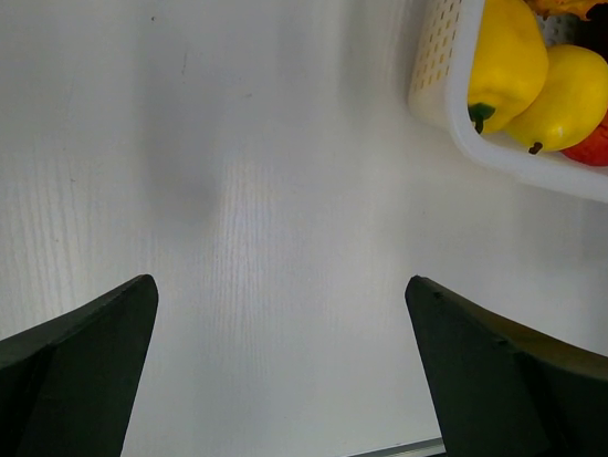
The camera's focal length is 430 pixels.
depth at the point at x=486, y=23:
27.8 centimetres.
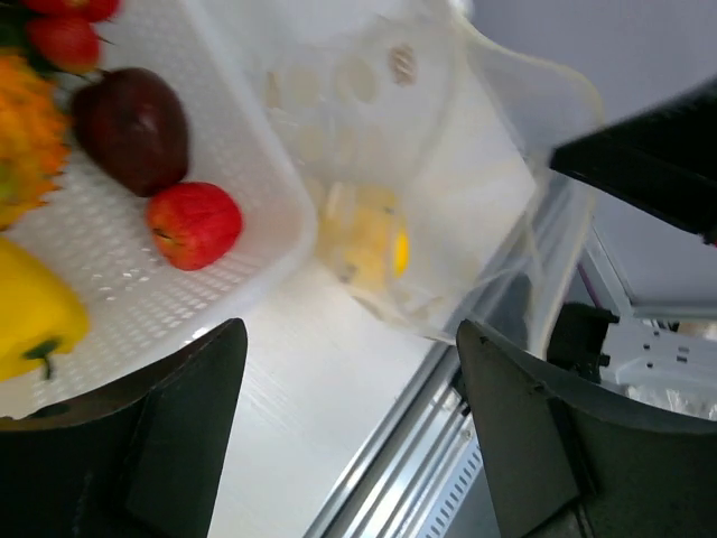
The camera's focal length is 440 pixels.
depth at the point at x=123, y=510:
7.1 centimetres.
